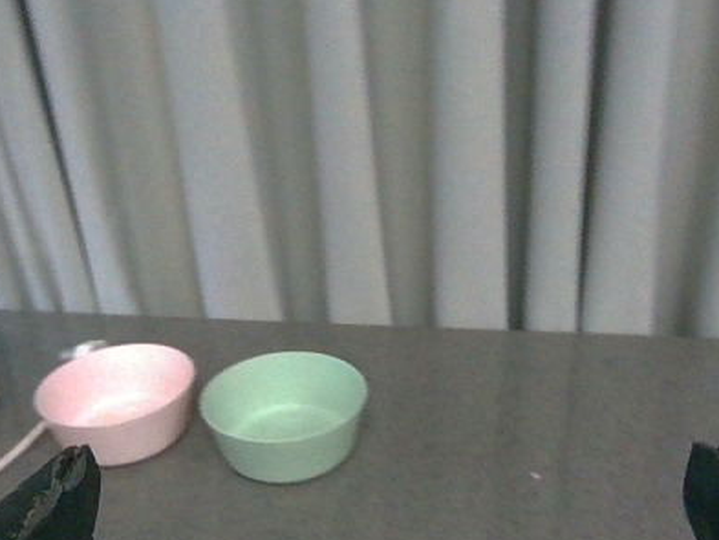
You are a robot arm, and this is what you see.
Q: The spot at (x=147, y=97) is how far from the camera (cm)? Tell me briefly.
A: Seen from the camera, the spot at (x=147, y=97) lies at a depth of 67.3 cm.
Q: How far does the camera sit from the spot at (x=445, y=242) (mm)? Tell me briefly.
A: Measured from the camera, the spot at (x=445, y=242) is 664 mm away.
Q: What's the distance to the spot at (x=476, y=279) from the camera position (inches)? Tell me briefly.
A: Relative to the camera, the spot at (x=476, y=279) sits at a depth of 26.5 in.
